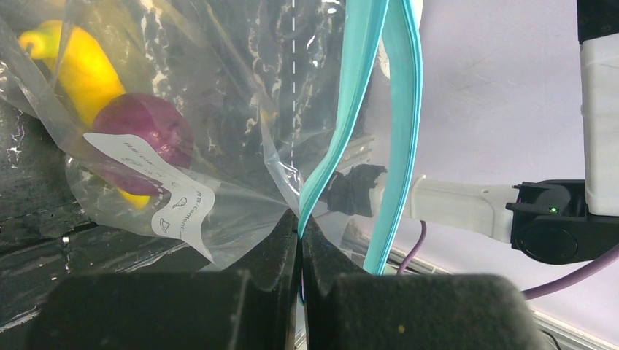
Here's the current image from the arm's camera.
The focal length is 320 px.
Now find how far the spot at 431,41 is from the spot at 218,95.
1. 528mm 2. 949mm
1.
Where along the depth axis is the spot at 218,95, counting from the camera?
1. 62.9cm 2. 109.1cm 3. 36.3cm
3.
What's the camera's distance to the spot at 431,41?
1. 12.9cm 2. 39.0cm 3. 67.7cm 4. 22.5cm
3.
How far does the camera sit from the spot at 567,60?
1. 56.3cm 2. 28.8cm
1.
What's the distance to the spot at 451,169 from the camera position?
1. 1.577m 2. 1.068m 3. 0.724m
3.
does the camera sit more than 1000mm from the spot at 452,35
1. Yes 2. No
2.
